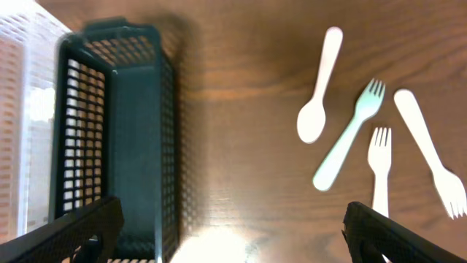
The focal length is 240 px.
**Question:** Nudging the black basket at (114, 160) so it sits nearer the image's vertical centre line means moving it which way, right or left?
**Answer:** right

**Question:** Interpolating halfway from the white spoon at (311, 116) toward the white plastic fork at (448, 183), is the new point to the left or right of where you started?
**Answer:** right

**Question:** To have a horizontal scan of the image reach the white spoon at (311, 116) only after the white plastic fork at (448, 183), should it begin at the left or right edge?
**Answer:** right

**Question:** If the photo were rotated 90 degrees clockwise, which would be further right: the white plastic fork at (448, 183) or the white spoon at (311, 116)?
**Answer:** the white spoon

